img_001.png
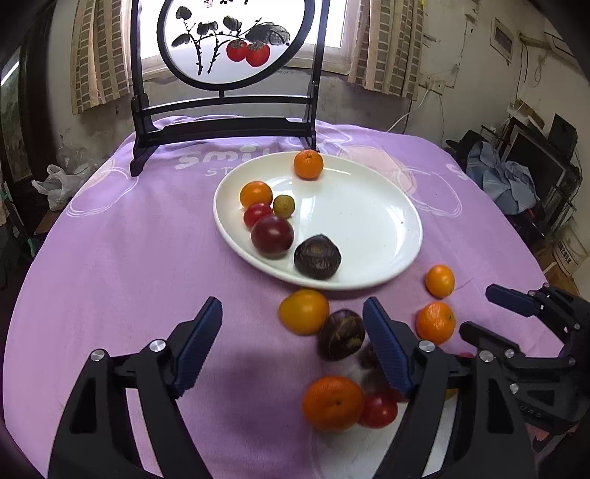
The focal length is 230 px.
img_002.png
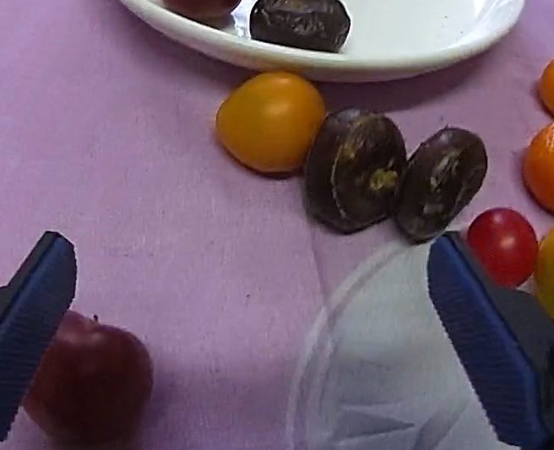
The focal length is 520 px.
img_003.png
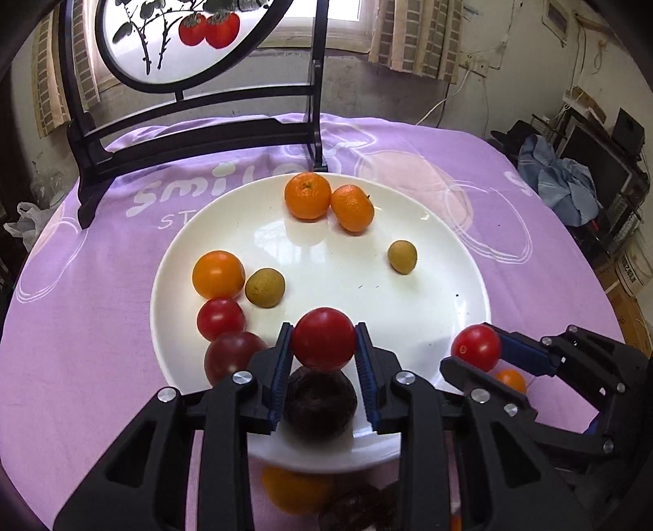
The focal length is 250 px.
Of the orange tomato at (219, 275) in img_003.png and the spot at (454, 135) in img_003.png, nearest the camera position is the orange tomato at (219, 275) in img_003.png.
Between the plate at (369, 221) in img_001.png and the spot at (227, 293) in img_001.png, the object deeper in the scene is the plate at (369, 221) in img_001.png.
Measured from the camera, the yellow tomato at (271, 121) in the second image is 17.8 centimeters away.
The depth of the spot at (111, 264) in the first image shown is 20.0 centimeters.
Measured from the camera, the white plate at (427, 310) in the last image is 18.9 centimeters away.
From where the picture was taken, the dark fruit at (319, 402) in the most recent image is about 12.1 centimeters away.
